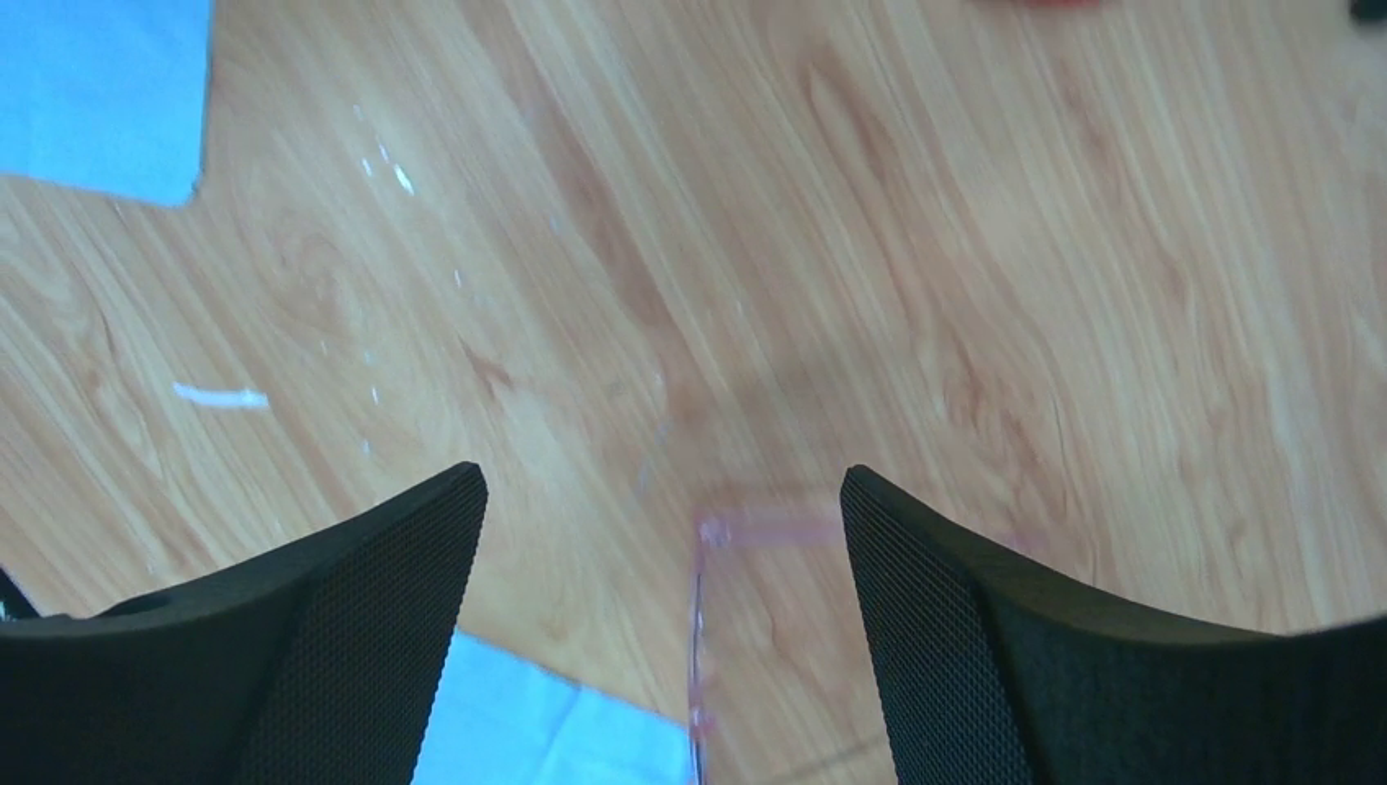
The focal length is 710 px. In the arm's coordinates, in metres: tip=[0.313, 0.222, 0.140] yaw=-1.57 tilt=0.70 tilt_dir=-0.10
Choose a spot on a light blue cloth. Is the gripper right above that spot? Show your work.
Light blue cloth: pixel (527, 728)
Where the gripper would land: (645, 385)
Offset right in the image ≈ -0.051 m
Offset up in the image ≈ -0.147 m
Image right, in the arm's axes = (cos(yaw), sin(yaw)) = (cos(-1.57), sin(-1.57)) = (0.001, -1.000)
Image up, in the arm's axes = (-sin(yaw), cos(yaw)) = (1.000, 0.001)
Move = offset right · image right + offset up · image up = -0.051 · (0.001, -1.000) + (-0.147) · (1.000, 0.001) = (-0.147, 0.051) m
Goal = tip + move = (0.313, 0.222) + (-0.147, 0.051) = (0.166, 0.273) m
Distance to move = √((-0.147)² + 0.051²) = 0.156 m
Lined up (within 0.02 m)? 0.156 ≥ 0.02, so no
